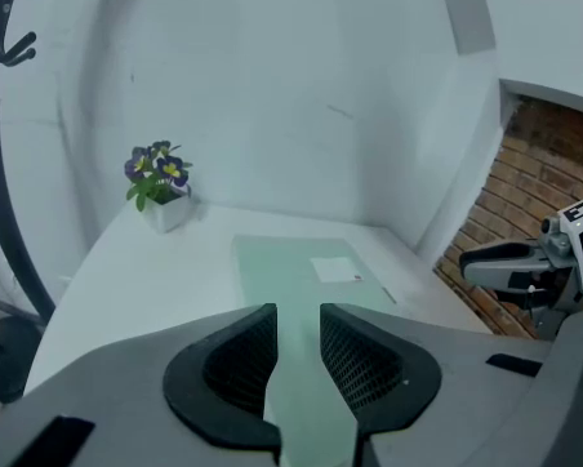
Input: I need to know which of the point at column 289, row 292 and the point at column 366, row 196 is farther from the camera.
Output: The point at column 366, row 196
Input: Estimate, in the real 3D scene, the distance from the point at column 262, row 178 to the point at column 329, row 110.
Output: Around 23.4 cm
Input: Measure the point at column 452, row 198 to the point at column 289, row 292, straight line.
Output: Around 60.7 cm
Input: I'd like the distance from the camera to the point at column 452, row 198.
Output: Around 51.4 cm
